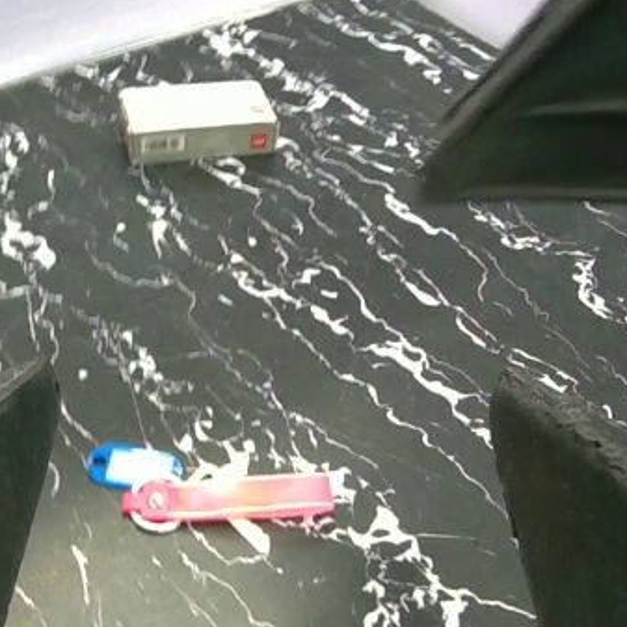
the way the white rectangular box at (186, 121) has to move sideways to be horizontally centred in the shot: right.
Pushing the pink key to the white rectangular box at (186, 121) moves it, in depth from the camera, farther
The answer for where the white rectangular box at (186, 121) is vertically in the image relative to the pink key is up.
